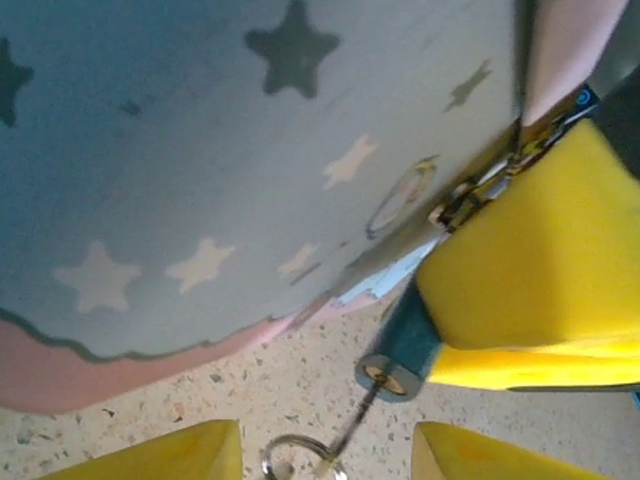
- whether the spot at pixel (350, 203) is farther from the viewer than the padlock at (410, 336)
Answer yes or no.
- no
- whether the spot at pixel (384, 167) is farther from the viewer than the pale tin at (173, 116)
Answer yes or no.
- yes
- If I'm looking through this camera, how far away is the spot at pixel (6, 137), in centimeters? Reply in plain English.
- Looking through the camera, the spot at pixel (6, 137) is about 4.4 cm away.
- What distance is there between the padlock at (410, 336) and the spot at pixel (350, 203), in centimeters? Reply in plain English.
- The padlock at (410, 336) and the spot at pixel (350, 203) are 3.2 cm apart.
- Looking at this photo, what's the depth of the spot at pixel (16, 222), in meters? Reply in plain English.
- The camera sees the spot at pixel (16, 222) at a depth of 0.046 m.
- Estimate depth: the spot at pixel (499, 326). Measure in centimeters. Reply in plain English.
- From where the picture was taken, the spot at pixel (499, 326) is about 8.8 cm away.
